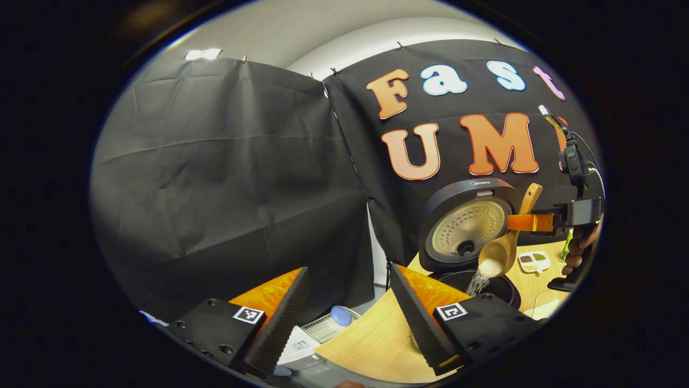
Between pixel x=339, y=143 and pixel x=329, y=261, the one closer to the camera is pixel x=329, y=261.
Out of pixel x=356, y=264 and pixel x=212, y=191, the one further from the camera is pixel x=356, y=264.
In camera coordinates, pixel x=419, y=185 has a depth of 90 cm.
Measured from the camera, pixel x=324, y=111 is 102 cm away.
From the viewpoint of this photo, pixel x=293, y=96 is 80 cm away.
